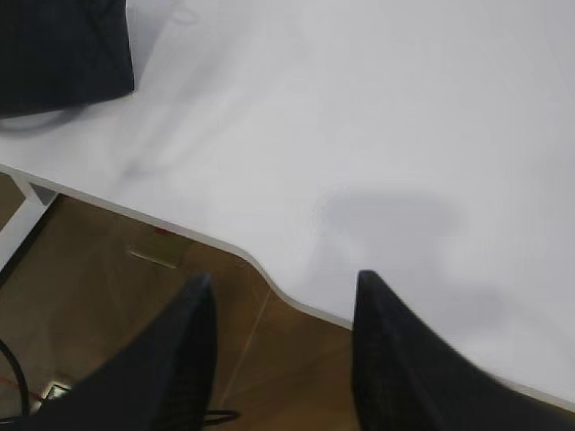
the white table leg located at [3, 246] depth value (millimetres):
1152
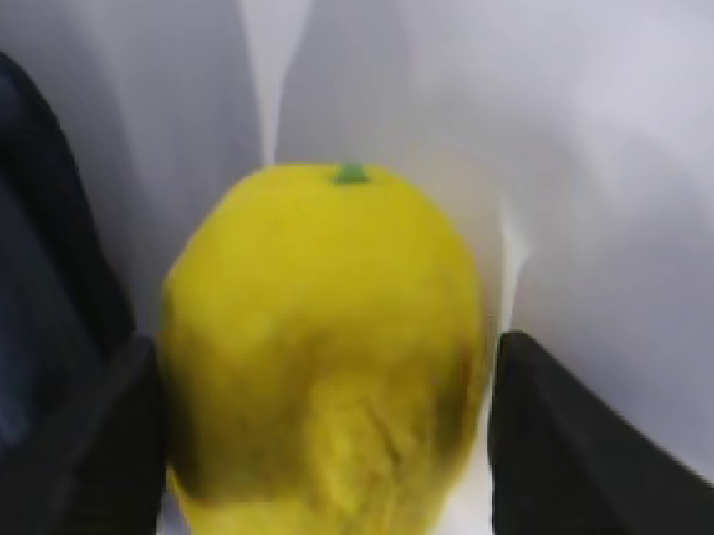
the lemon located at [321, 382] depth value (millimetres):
108
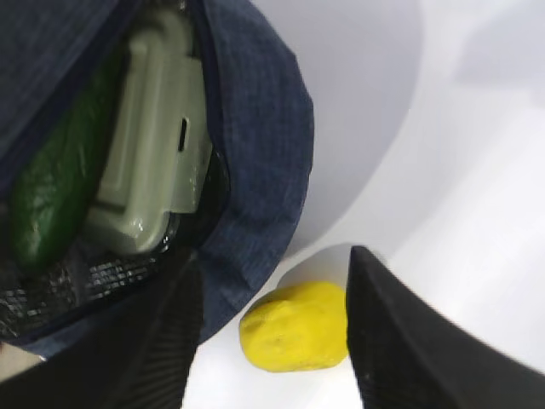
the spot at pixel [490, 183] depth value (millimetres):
217
